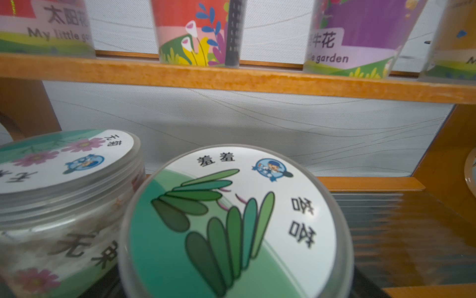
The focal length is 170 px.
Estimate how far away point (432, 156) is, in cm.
22.2
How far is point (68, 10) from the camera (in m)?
0.097
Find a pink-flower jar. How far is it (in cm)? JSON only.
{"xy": [199, 27], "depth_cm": 8.5}
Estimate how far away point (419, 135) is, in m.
0.483
